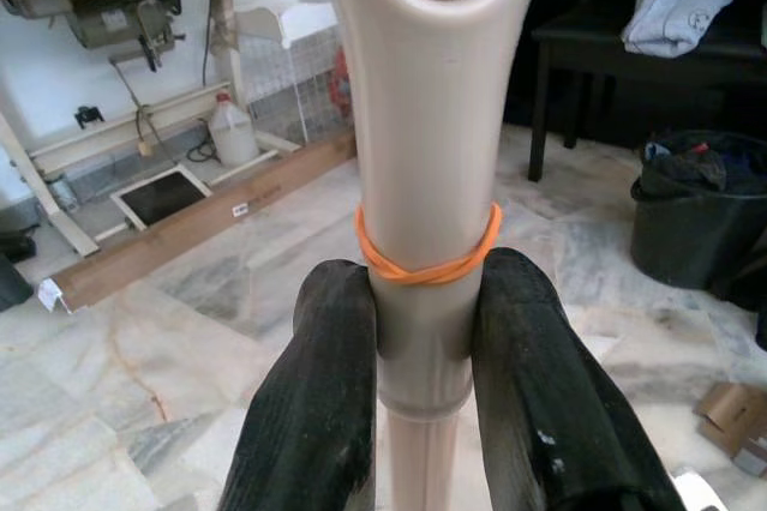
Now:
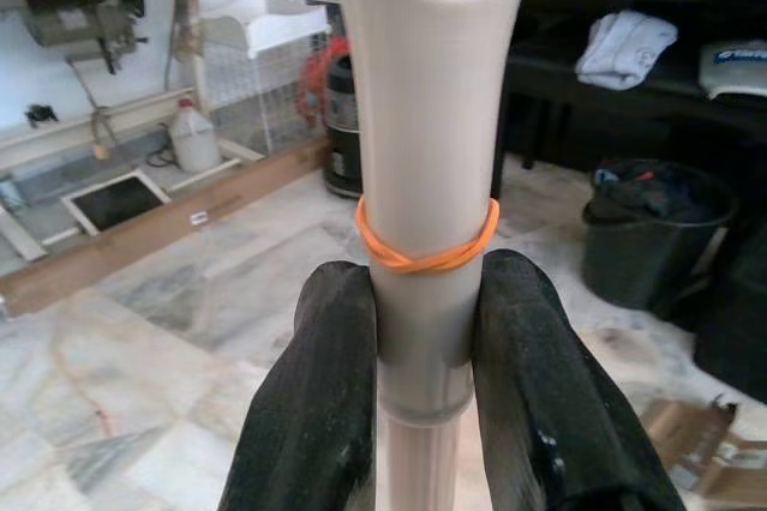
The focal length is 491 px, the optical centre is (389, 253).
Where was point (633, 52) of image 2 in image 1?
[685, 15]
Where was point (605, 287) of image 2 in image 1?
[657, 266]
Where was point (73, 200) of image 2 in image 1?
[121, 197]
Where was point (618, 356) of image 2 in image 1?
[674, 338]
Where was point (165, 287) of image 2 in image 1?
[210, 278]
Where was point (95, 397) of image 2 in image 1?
[150, 384]
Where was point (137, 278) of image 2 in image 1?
[184, 270]
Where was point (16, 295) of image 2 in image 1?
[73, 289]
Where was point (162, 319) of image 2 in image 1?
[209, 309]
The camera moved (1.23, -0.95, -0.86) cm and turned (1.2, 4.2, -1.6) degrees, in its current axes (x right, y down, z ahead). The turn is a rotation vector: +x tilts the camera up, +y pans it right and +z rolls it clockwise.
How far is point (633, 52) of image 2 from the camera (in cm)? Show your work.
In image 1: (685, 15)
Lens distortion: small
Corrected for the turn = (685, 15) rotated by (-1.2, -4.2, 1.6) degrees = (641, 44)
Parallax in x = 641 - 633 = 8 px, too small to triangulate
Estimated depth ~ 105.5 cm
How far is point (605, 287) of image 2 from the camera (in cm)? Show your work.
In image 1: (657, 266)
Lens distortion: small
Corrected for the turn = (657, 266) rotated by (-1.2, -4.2, 1.6) degrees = (612, 282)
Parallax in x = 612 - 605 = 7 px, too small to triangulate
Estimated depth ~ 111.3 cm
